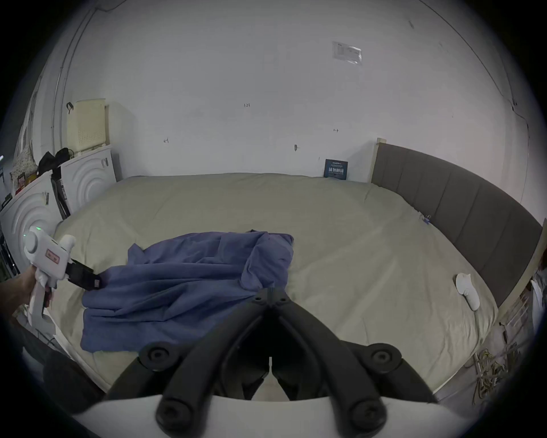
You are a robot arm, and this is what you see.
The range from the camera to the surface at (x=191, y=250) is 34.0 centimeters.
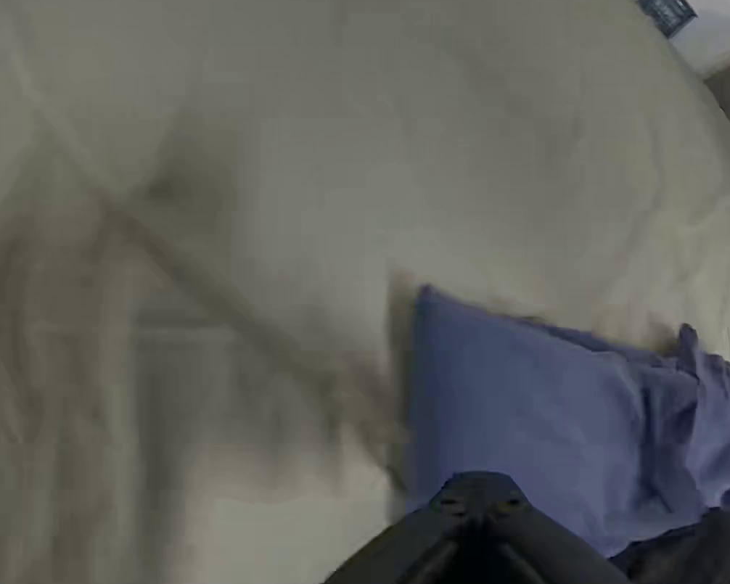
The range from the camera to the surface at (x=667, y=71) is 52.5 centimeters.
